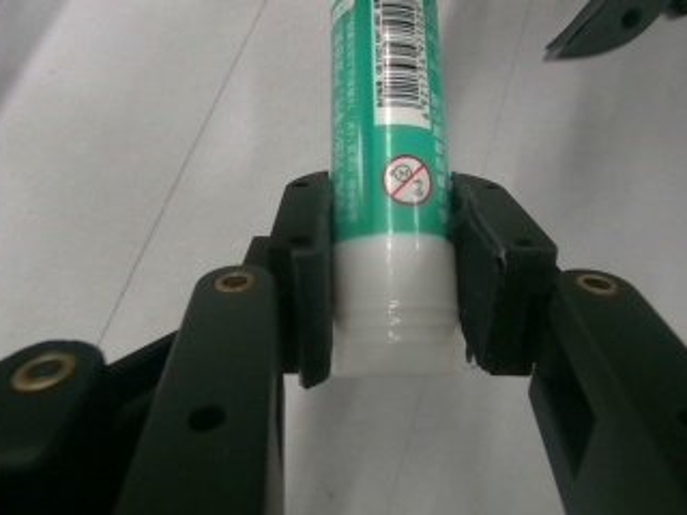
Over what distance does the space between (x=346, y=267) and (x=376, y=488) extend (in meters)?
0.079

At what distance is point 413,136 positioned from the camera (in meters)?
0.082

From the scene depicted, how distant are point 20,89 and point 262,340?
0.483ft

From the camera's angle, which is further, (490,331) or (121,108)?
(121,108)

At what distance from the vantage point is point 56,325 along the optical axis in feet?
0.442

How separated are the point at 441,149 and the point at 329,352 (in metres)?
0.041

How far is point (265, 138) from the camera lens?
15.4 cm

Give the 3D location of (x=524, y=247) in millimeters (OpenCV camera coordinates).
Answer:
(27, -1, 68)

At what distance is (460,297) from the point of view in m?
0.080

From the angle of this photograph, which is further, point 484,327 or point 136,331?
point 136,331

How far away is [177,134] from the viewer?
0.500 feet

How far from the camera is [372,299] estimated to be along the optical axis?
0.251 ft

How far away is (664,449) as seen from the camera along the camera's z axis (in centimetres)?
4.3

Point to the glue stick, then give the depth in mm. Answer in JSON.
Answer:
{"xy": [387, 108], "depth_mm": 82}

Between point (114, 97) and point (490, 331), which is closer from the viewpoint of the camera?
point (490, 331)

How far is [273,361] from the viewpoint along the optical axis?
0.190ft

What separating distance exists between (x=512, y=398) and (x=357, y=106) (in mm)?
99

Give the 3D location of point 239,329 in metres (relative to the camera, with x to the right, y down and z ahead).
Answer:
(-0.014, 0.010, 0.063)
